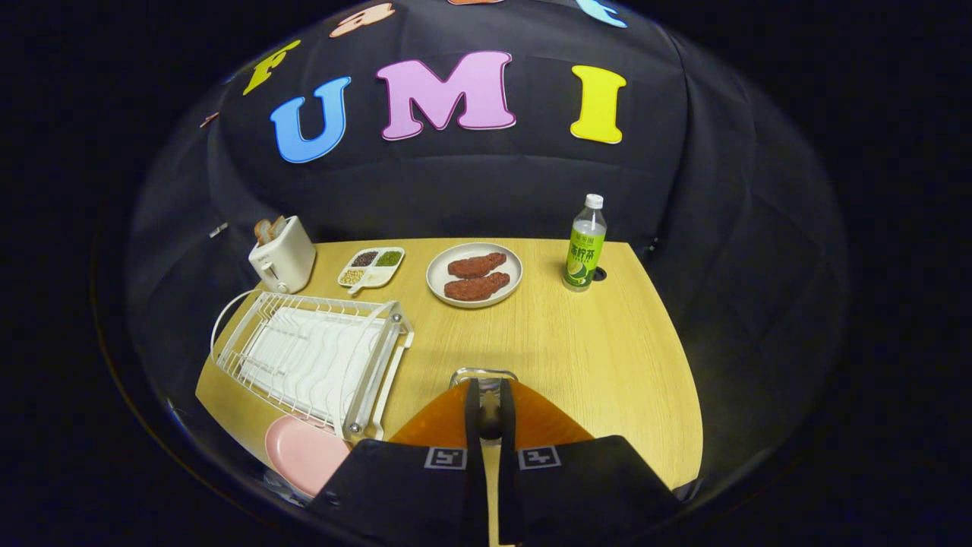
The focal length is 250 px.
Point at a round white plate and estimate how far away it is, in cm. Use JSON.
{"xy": [474, 275], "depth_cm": 50.3}
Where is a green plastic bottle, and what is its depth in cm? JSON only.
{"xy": [585, 245], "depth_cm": 39.8}
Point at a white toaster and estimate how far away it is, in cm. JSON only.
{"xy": [282, 256], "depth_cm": 43.5}
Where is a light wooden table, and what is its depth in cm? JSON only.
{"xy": [591, 357], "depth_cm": 35.6}
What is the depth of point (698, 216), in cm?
55.7
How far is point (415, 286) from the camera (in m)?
0.505
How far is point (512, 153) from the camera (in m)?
0.558
